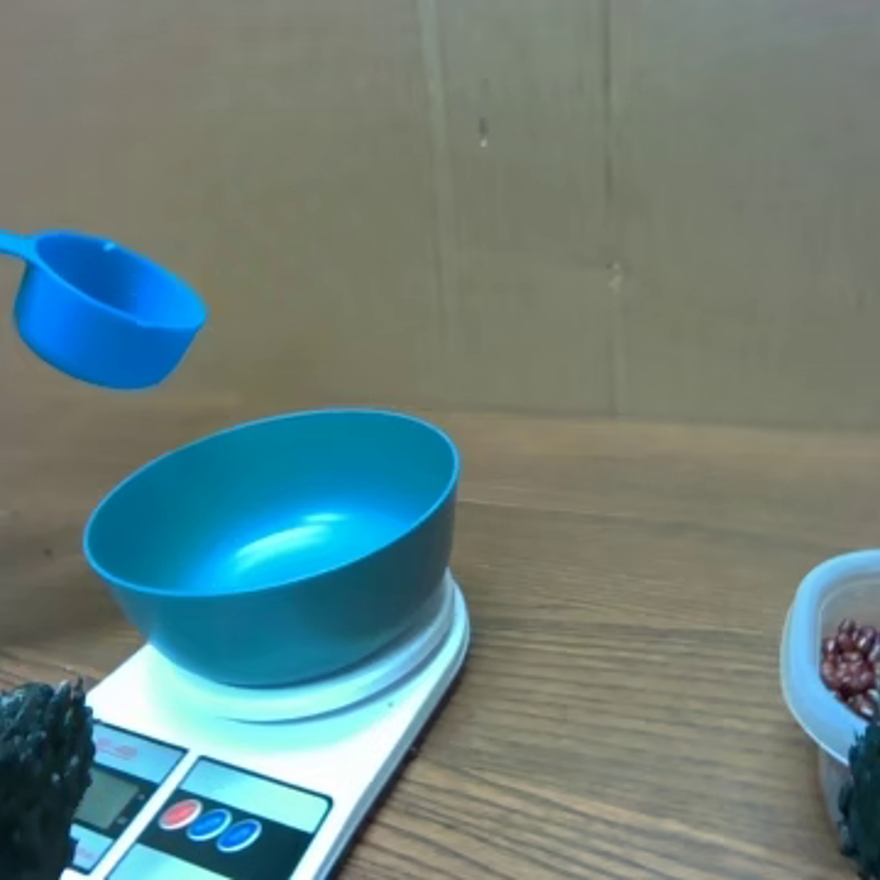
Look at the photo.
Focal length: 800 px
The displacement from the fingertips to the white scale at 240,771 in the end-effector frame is 9.7 centimetres left, 18.0 centimetres down and 15.7 centimetres forward.
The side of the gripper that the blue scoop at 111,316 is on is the left.
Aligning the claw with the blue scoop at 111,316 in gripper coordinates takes 16.8 centimetres left and 2.7 centimetres down.
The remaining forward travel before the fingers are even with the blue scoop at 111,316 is 27.2 centimetres.
